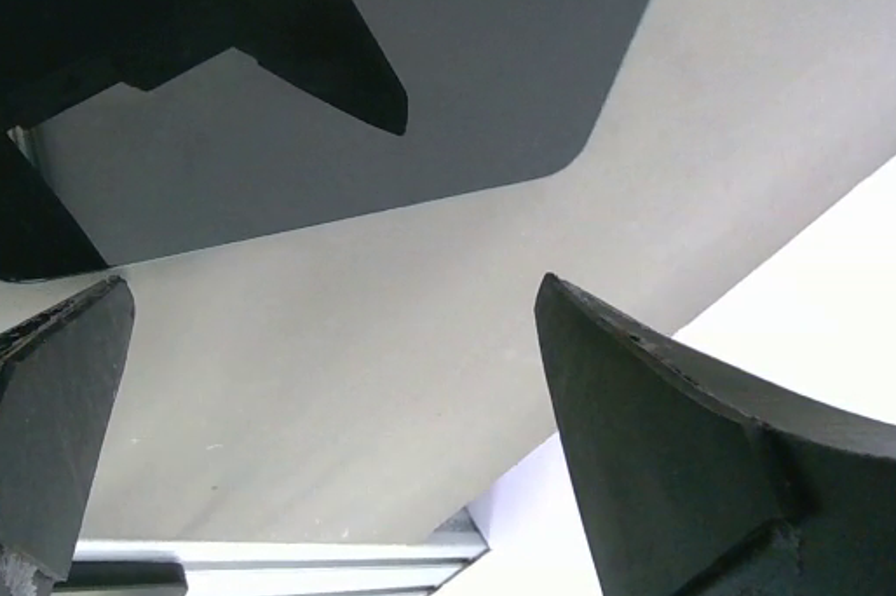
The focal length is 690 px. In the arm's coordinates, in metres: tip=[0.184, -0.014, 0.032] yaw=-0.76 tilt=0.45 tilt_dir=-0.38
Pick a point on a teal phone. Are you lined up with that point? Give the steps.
Teal phone: at (147, 84)
Going straight down, the gripper lands at: (295, 226)
Error right in the image ~ -0.028 m
Error up in the image ~ 0.051 m
Image right, in the arm's axes = (cos(yaw), sin(yaw)) = (cos(-0.76), sin(-0.76)) = (0.725, -0.689)
Image up, in the arm's axes = (-sin(yaw), cos(yaw)) = (0.689, 0.725)
Move = error right * image right + error up * image up = -0.028 * (0.725, -0.689) + 0.051 * (0.689, 0.725) = (0.015, 0.056) m
Target = tip + move = (0.184, -0.014) + (0.015, 0.056) = (0.199, 0.042) m
Length of the move = sqrt(0.015**2 + 0.056**2) = 0.058 m
Lined up (within 0.02 m)? 0.058 >= 0.02, so no
